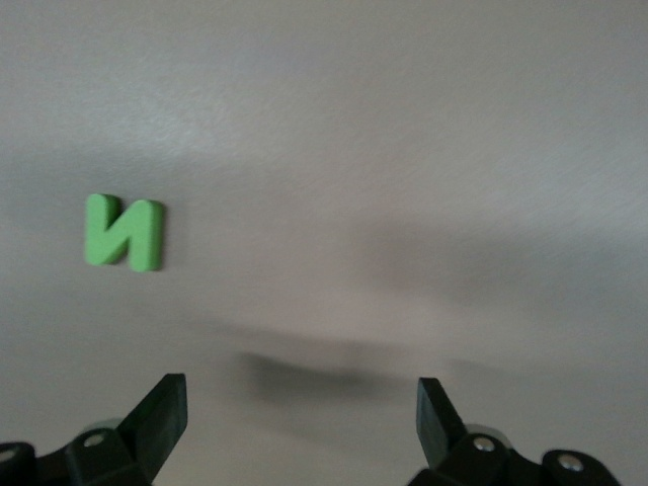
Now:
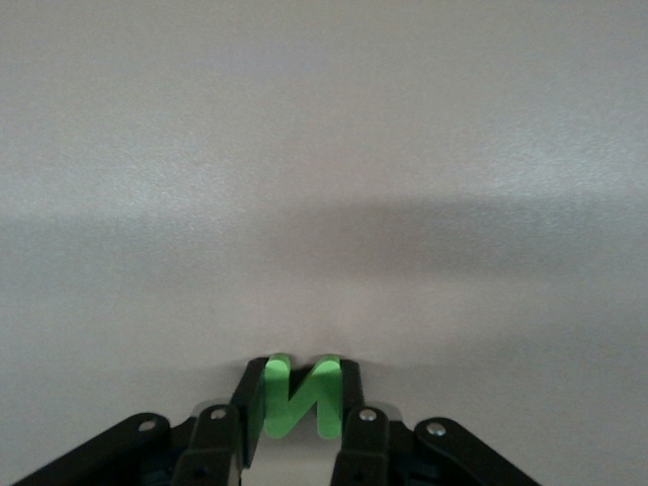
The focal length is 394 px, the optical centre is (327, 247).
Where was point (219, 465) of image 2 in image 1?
on the gripper
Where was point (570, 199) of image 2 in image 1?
[412, 116]
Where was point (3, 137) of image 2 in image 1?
out of view
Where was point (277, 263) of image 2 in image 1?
[140, 116]
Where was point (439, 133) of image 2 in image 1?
[305, 25]
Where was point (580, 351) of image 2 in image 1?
[392, 261]
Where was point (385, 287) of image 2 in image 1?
[229, 158]
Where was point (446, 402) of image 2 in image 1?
[263, 277]
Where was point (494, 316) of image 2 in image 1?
[320, 209]
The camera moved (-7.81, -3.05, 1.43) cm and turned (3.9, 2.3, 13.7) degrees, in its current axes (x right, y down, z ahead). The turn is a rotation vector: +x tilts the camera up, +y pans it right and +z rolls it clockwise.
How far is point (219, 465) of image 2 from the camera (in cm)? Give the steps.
Match in image 1: it moves with the camera, so can't triangulate
Estimated depth ≈ 8.8 cm
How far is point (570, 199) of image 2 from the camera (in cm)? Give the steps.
Match in image 1: (412, 116)
Lens distortion: small
Corrected for the turn = (412, 116) rotated by (-3.9, -2.3, -13.7) degrees = (365, 132)
Shift in x = 365 − 570 = -205 px
Pixels from centre = 365 − 327 = 38 px
Depth = (focal length × move right − pixels from centre × move ahead) / shift = (394 × (-7.81) − 38 × 1.43) / (-205) = (-3077.14 − 54.34) / (-205) = -3131.48 / (-205) = 15.3 cm
